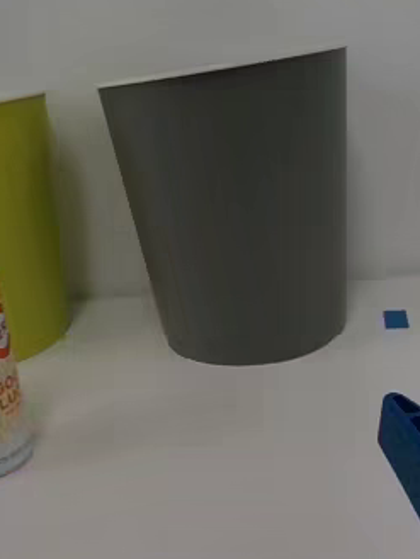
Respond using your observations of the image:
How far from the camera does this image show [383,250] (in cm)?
67.7

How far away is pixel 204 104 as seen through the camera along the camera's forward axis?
44.5 centimetres

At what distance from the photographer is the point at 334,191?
513 mm

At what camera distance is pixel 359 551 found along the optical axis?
335 millimetres

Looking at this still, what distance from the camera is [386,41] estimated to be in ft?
1.975

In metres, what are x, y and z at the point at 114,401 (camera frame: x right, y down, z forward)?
(-0.072, 0.091, 0.501)

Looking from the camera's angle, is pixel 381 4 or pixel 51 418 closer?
pixel 51 418

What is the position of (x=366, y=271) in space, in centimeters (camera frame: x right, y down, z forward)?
(15.4, -1.0, 68.6)

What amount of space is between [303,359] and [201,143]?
7.35 inches

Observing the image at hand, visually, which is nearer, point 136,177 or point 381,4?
point 136,177

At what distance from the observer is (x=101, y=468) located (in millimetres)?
422

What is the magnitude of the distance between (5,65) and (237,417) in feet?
1.389

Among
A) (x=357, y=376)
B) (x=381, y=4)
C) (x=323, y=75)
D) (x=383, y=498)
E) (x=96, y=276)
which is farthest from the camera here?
(x=96, y=276)

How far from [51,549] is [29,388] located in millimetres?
201

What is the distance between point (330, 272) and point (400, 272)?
0.570ft

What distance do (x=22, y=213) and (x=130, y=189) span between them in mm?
106

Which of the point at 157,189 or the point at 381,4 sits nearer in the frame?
the point at 157,189

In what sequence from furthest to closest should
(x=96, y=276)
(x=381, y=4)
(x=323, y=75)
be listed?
(x=96, y=276) → (x=381, y=4) → (x=323, y=75)

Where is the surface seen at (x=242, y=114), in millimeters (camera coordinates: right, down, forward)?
(21, -112, 449)

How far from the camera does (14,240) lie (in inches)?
21.99

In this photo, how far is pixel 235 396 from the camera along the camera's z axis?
1.599 ft

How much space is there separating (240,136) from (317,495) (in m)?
0.231

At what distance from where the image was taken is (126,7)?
2.013 feet
